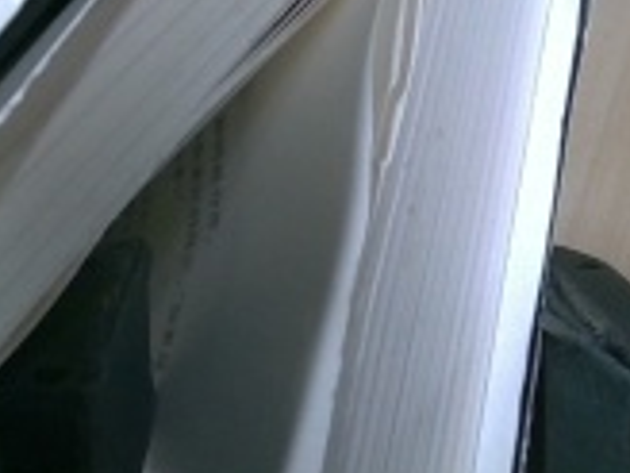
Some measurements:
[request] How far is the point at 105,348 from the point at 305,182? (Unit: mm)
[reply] ~32 millimeters
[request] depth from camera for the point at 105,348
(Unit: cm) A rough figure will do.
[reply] ~8 centimeters
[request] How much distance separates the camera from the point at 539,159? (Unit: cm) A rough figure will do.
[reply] ~9 centimeters
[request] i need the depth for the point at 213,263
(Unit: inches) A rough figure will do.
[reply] ~4 inches
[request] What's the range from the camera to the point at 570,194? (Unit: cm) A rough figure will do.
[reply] ~22 centimeters
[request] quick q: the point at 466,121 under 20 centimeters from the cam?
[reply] yes
